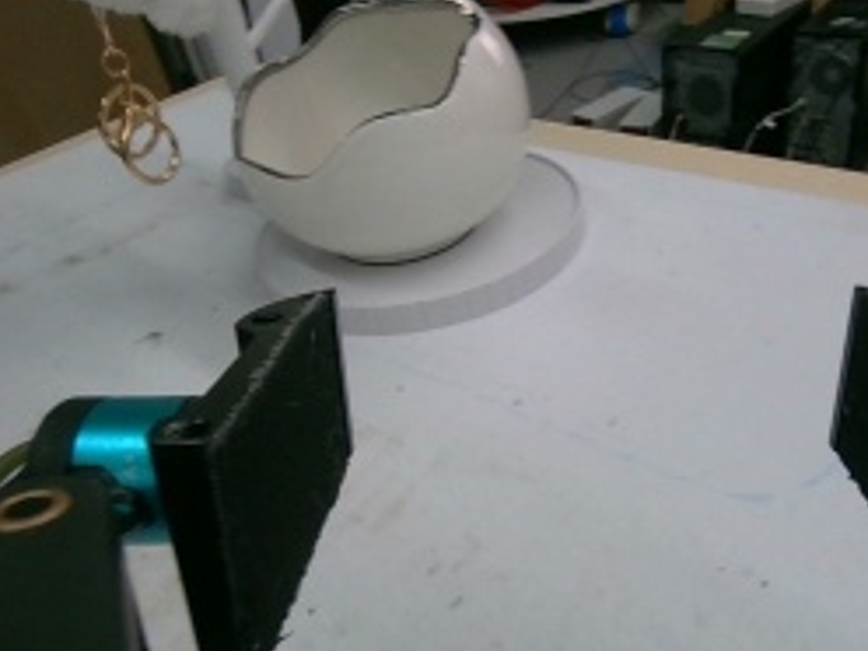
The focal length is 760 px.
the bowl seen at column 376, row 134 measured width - 12.4 centimeters.
